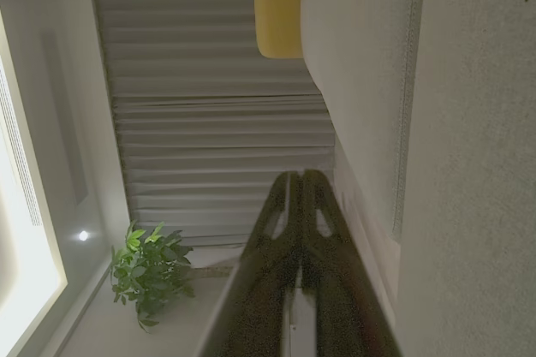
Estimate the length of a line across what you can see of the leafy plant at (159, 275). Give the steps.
Actual size ≈ 62.6 cm
Edge pixels: (111, 277), (189, 274)
Size in the image = √((189 - 111)² + (277 - 274)²) = 78 px
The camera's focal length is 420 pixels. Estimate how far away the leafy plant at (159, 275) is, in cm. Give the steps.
Distance = focal length × actual size / size in the image = 420 × 62.6 / 78 = 337.1 cm
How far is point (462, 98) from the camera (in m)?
0.27
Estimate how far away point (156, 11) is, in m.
3.54
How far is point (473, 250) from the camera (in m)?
0.25
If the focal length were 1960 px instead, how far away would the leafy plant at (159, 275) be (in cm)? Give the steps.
Distance = focal length × actual size / size in the image = 1960 × 62.6 / 78 = 1573.0 cm
